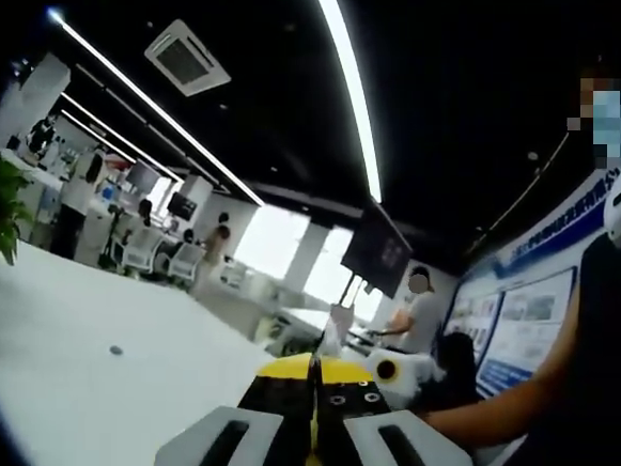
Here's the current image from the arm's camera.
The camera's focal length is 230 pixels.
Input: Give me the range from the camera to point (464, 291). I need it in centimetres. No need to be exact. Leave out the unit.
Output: 332
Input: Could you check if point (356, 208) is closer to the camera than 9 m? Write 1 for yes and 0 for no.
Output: 1
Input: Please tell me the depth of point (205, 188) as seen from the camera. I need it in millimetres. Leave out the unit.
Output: 5884
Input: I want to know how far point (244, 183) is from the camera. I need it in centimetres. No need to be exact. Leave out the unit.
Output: 506
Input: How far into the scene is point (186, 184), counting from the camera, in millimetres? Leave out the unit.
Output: 5618
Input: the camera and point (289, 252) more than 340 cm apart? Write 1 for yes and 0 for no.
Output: 1
